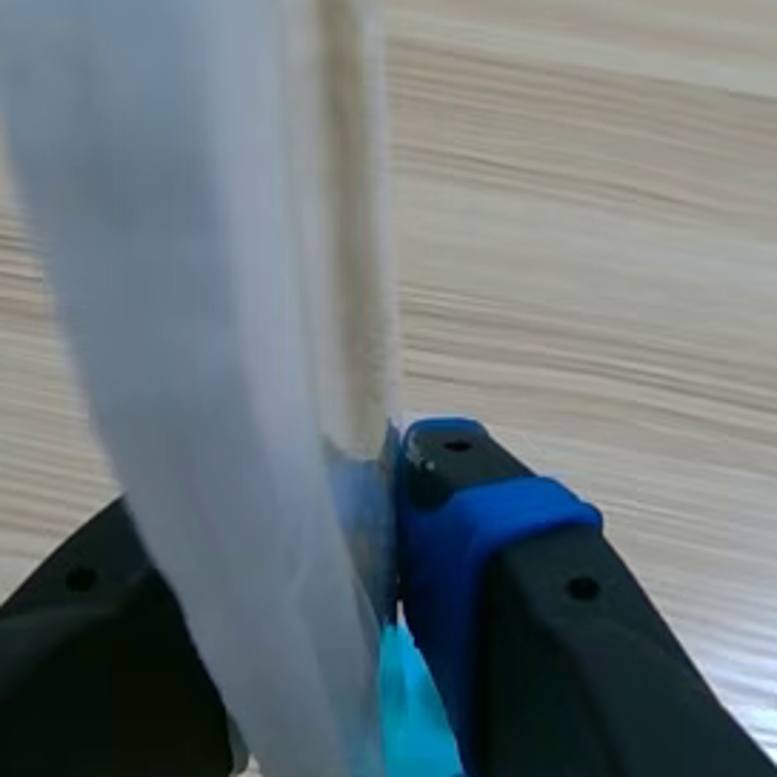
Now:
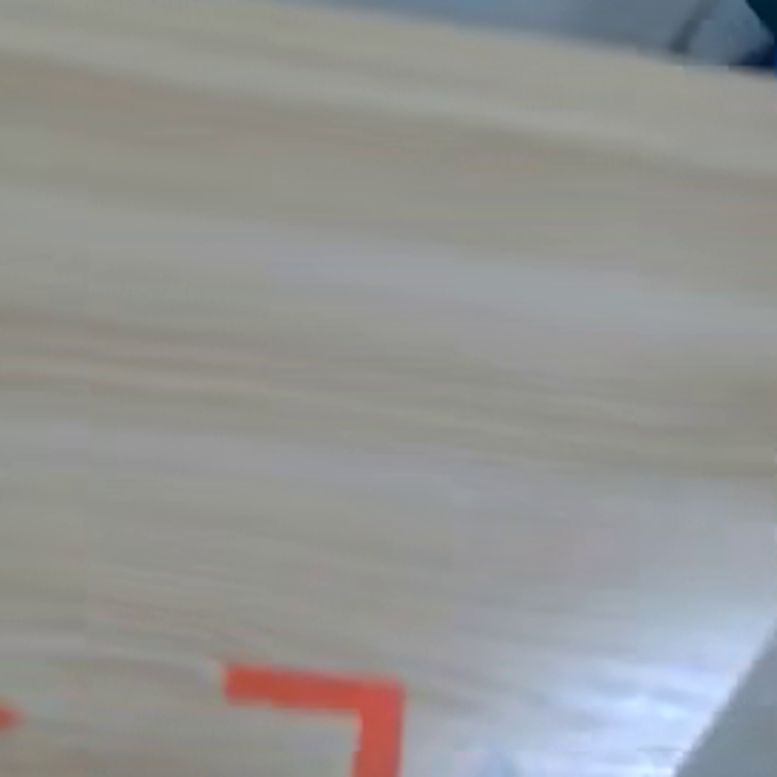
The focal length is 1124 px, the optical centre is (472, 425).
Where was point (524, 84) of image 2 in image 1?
out of view
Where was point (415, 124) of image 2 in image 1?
[704, 91]
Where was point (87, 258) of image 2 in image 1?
[380, 228]
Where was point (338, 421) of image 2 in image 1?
[641, 409]
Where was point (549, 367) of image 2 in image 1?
out of view
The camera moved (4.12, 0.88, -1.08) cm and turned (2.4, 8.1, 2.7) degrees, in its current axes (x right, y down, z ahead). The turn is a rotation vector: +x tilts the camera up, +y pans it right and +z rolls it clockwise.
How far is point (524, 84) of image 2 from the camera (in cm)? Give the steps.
Match in image 1: out of view, so can't triangulate
Depth ≈ 44.6 cm
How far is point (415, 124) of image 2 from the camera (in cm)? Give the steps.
Match in image 1: (704, 91)
Lens distortion: small
With the camera's turn undone = (704, 91) rotated by (-2.4, -8.1, -2.7) degrees = (526, 141)
Disparity in x = 526 - 415 = 111 px
Pixels from centre = 526 - 472 = 54 px
Depth = (focal length · move right - pixels from centre · move ahead) / disparity = (1124 · 4.12 - 54 · (-1.08)) / 111 = (4630.88 - (-58.32)) / 111 = 4689.2 / 111 = 42.2 cm
